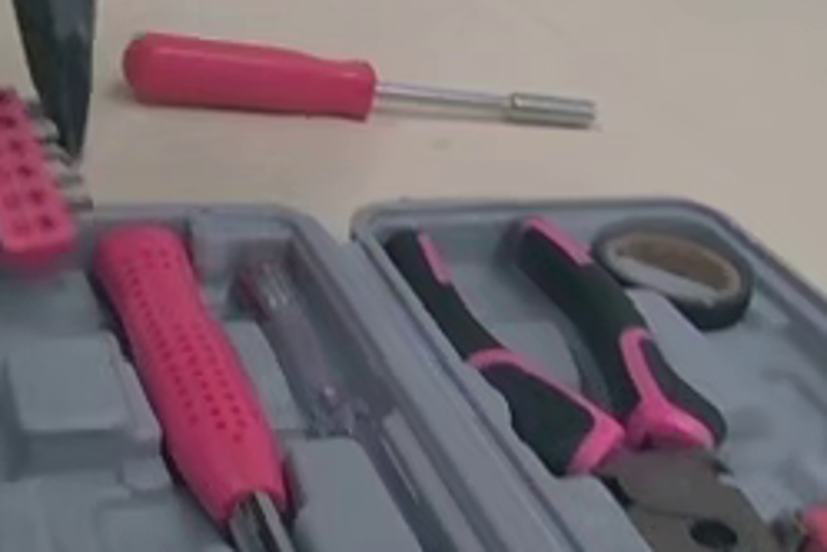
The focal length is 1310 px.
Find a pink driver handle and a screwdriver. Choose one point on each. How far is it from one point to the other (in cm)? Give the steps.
Pink driver handle: at (220, 440), depth ~ 25.4 cm
Screwdriver: at (177, 71), depth ~ 43.4 cm
Difference across the image ~ 10.6 cm
Depth difference = 43.4 - 25.4 = 18.0 cm
Distance = sqrt(difference across the image**2 + depth difference**2) = sqrt(10.6**2 + 18.0**2) = 20.9 cm
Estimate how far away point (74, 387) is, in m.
0.262
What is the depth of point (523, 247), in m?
0.352
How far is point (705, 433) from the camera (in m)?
0.281
